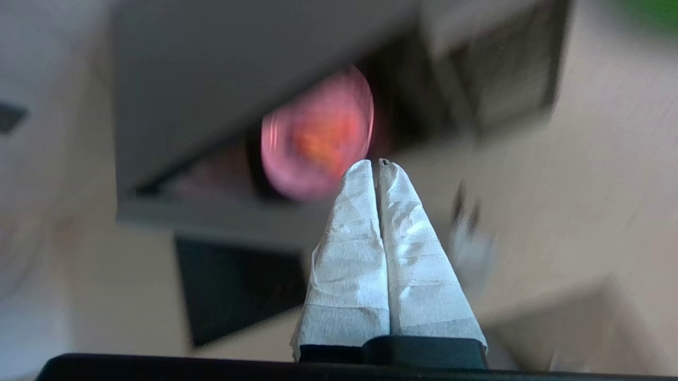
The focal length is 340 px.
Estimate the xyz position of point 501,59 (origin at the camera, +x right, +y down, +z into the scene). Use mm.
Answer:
(128, -107, 271)

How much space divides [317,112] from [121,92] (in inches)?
10.37

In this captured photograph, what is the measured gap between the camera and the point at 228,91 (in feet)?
1.063

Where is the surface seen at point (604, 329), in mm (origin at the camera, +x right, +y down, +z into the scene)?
(306, 159, 394)

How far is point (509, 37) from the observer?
253 millimetres

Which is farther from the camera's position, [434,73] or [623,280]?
[623,280]

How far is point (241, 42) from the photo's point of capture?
32.7cm

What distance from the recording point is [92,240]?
2.995ft

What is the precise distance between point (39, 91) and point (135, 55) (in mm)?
335

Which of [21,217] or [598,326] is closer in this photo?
[598,326]

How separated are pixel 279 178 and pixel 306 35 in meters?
0.289

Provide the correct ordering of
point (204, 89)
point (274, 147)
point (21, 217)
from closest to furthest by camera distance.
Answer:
1. point (204, 89)
2. point (274, 147)
3. point (21, 217)

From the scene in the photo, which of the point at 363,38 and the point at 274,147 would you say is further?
the point at 274,147

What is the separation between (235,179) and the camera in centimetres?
56.9

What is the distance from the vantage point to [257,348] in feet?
1.989

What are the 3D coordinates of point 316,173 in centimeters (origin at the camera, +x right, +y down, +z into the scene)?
(-3.8, -2.9, 53.2)

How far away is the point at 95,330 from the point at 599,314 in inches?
41.41

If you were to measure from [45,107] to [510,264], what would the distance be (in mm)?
833

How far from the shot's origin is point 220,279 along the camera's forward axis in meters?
0.664

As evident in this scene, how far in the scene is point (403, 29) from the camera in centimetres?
25.0

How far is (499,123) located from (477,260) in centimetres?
19.2

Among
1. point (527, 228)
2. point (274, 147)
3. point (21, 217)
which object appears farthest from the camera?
point (21, 217)

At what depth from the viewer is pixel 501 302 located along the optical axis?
44.6 centimetres
